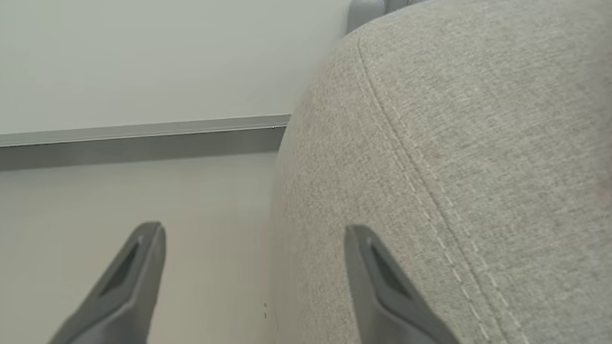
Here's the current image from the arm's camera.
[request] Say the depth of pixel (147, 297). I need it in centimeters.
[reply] Looks like 8.7 cm.
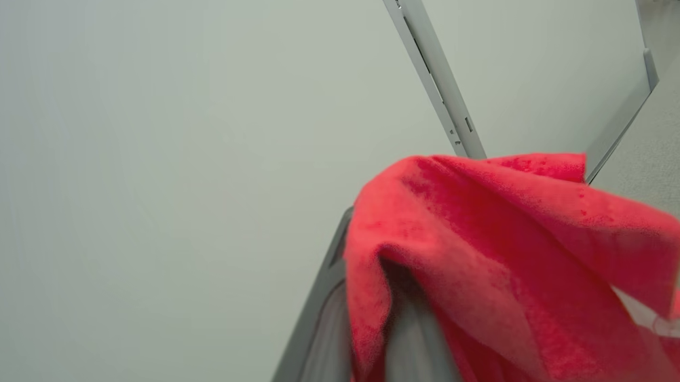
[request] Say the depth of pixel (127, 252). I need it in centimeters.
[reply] Looks like 46.3 cm.
